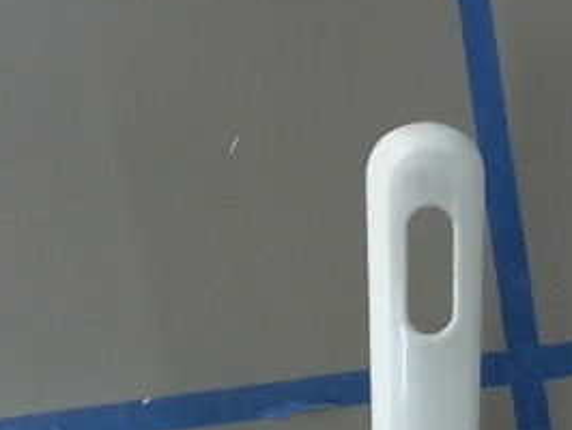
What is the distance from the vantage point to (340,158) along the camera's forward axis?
0.959ft

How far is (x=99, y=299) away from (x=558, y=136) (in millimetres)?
141

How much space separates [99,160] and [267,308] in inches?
2.57

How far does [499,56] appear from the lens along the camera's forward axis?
0.289 meters

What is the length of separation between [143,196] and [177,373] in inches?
2.03

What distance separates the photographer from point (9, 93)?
0.300 m

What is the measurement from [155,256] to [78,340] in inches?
1.27

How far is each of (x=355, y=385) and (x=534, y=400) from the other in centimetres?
5.2

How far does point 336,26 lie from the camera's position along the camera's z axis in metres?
0.293

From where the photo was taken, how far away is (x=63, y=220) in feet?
0.979

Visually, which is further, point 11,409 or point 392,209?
point 11,409

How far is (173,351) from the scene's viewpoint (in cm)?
29.5

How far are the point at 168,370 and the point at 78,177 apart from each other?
62 millimetres

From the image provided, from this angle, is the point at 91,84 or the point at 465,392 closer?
the point at 465,392

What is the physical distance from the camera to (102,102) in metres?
0.298

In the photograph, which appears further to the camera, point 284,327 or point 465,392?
point 284,327

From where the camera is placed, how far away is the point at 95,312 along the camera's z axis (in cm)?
29.7

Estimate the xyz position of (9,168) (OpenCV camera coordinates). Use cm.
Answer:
(-7.9, -1.4, 30.0)

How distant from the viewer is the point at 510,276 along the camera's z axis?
288mm

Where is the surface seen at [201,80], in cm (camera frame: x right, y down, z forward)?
(-2.5, -4.0, 29.6)

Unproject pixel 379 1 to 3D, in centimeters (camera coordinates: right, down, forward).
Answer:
(2.8, -6.4, 29.2)
